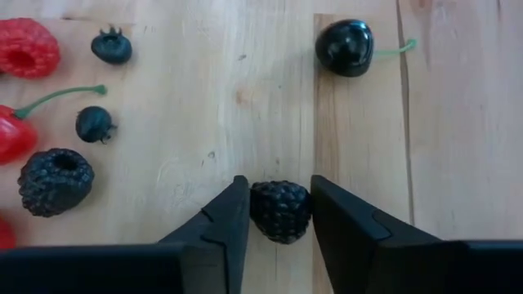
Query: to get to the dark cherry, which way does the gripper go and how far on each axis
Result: 2.5 cm right, 5.5 cm up, 2.2 cm forward
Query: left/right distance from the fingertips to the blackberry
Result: 0.3 cm left
